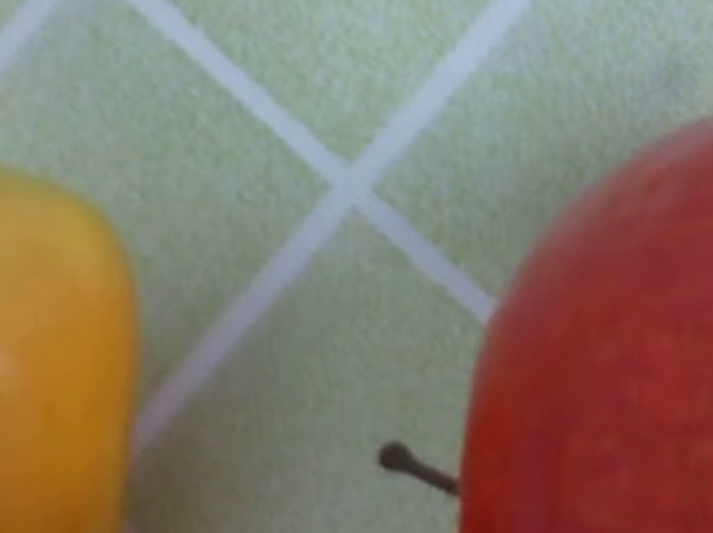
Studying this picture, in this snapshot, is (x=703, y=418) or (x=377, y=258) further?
(x=377, y=258)

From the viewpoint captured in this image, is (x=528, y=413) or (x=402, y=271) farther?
(x=402, y=271)

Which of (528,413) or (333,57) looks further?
(333,57)

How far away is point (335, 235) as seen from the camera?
179mm

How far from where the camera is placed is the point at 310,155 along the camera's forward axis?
0.588 feet

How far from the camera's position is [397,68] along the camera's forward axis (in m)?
0.18

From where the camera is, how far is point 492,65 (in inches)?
6.91

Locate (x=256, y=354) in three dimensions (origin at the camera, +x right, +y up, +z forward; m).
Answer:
(-0.012, -0.010, 0.180)

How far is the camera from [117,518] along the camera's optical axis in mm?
162

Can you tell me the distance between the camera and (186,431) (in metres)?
0.18

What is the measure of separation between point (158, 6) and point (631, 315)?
0.300 feet

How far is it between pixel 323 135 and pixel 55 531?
0.06 metres

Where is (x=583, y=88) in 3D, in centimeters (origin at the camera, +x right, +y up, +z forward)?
(2.5, 2.0, 17.4)

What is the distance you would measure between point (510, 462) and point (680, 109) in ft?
0.24

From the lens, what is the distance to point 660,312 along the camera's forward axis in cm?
10.6

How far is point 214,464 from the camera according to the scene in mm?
182

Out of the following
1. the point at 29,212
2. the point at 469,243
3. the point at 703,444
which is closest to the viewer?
the point at 703,444

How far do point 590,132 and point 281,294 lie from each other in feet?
0.13

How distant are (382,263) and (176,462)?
0.112 feet

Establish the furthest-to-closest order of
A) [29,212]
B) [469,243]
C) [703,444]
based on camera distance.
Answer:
1. [469,243]
2. [29,212]
3. [703,444]

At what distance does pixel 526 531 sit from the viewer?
0.11m

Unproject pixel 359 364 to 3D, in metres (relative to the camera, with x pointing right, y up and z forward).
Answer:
(0.000, -0.011, 0.179)
